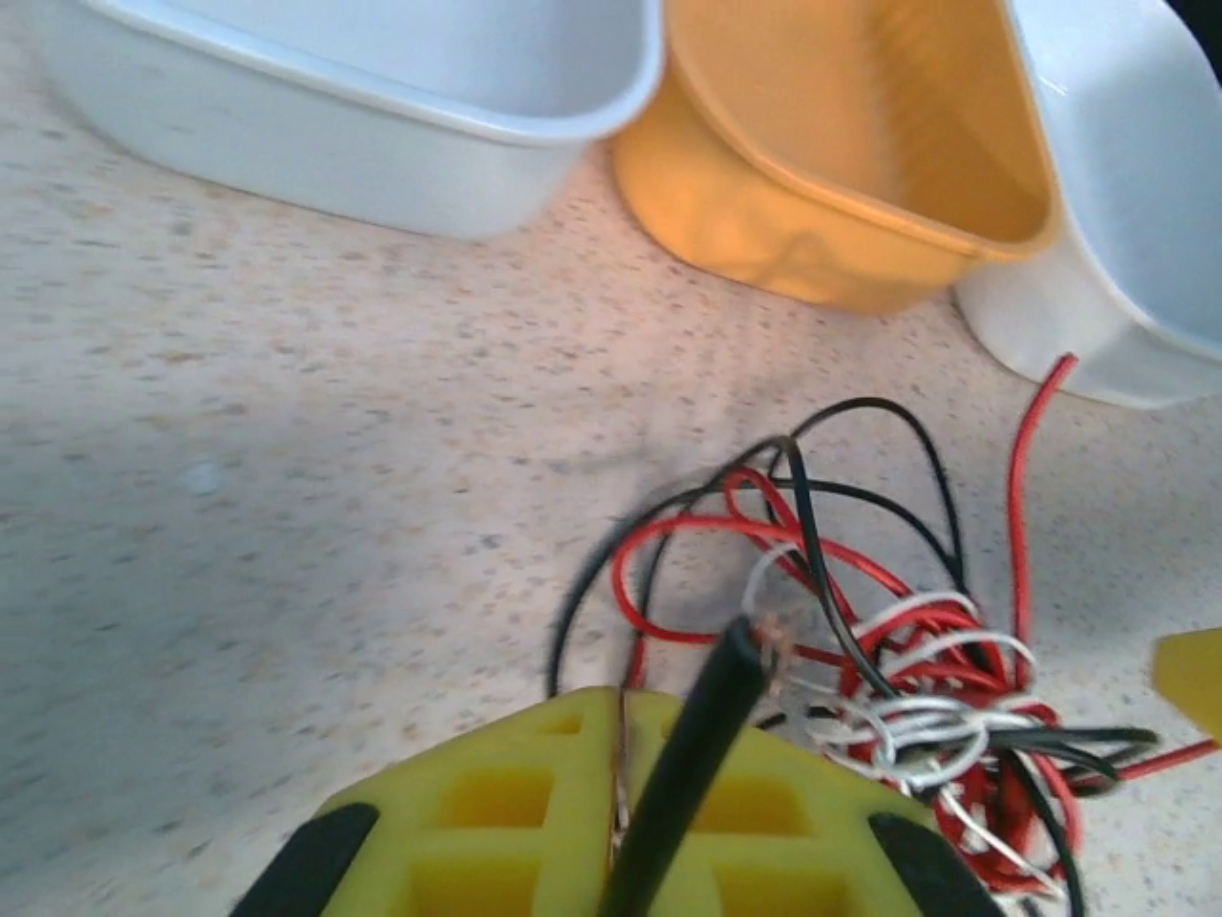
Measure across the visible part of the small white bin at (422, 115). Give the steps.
Real span ≈ 13.6 cm
Edges: (90, 119), (629, 119)
Apparent span = 629 - 90 = 539 px
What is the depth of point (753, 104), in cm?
31.5
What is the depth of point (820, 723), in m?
0.165
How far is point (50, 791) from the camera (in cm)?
14.6
